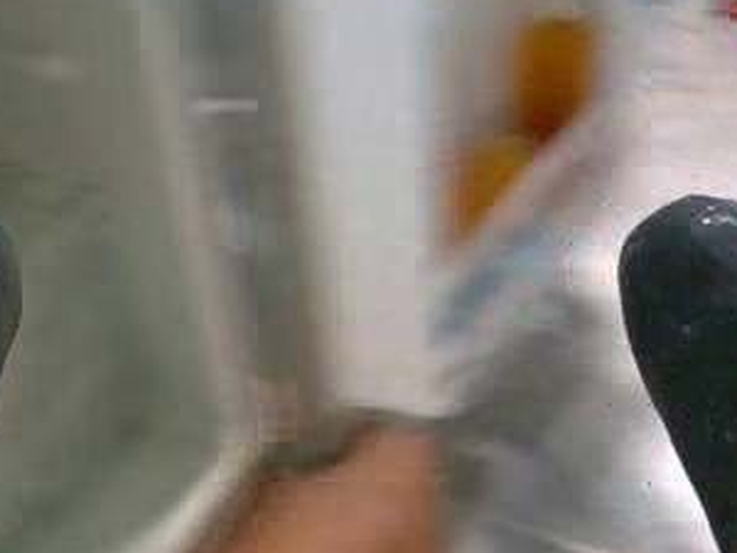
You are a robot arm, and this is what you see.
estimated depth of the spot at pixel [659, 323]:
10 cm
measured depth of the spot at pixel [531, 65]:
85 cm
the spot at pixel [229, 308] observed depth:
69 cm
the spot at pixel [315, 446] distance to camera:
79 cm
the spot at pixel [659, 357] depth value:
10 cm
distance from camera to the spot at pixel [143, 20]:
55 cm
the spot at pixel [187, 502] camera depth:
74 cm
